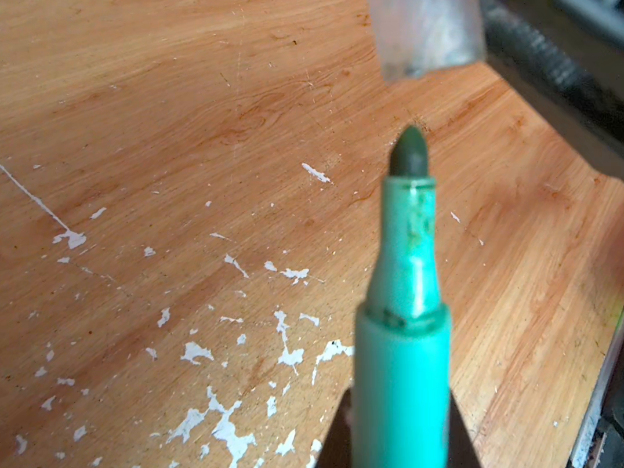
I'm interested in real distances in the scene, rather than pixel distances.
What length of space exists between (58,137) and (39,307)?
119 mm

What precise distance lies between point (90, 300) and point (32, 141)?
123mm

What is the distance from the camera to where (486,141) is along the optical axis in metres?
0.417

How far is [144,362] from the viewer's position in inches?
10.61

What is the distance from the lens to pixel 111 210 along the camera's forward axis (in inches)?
12.00

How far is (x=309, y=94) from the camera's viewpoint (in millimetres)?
390

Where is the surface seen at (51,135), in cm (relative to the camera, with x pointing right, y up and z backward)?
(-18.3, 7.0, -32.0)

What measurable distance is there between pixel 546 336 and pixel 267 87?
1.107ft

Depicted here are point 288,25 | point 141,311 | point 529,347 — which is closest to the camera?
point 141,311

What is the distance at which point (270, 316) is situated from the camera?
0.961 ft

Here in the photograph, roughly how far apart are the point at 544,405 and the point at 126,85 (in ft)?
1.381

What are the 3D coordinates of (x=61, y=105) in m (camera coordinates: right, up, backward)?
(-0.185, 0.094, -0.332)

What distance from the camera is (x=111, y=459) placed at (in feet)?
0.813

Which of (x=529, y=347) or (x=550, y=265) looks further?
(x=550, y=265)

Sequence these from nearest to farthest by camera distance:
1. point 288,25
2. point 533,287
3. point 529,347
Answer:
point 529,347
point 533,287
point 288,25

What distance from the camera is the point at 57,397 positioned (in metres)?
0.256

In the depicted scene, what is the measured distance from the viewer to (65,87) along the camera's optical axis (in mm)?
339

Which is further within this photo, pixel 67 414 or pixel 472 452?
pixel 67 414

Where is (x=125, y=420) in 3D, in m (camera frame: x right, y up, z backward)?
(-0.099, -0.095, -0.256)

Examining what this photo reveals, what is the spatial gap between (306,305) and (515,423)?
0.589 ft

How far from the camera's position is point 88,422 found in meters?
0.253

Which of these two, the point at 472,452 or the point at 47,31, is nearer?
the point at 472,452

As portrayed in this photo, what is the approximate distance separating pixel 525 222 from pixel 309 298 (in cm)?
23.8
